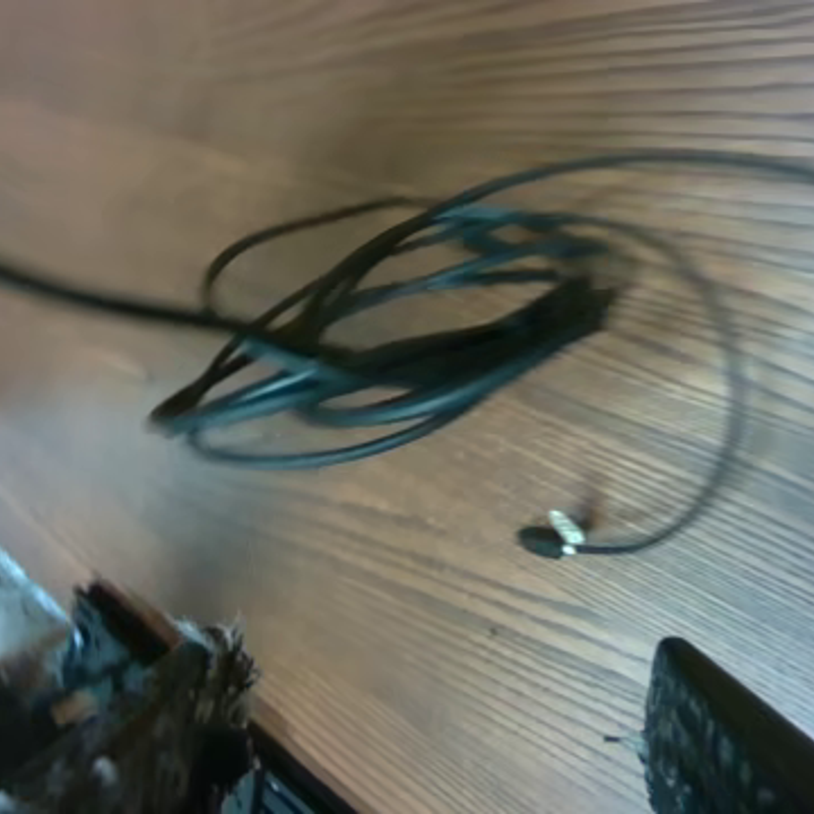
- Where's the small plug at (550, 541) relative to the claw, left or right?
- right
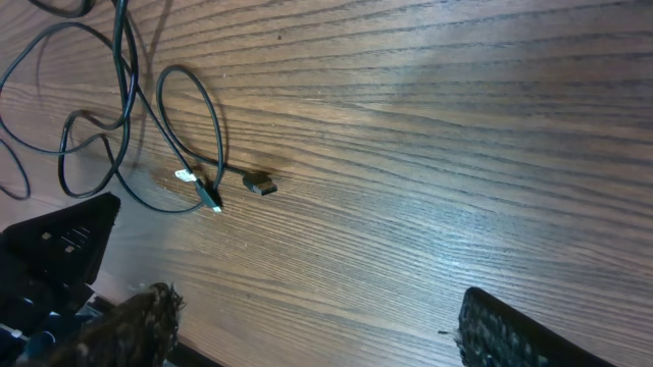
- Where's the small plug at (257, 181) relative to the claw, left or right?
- left
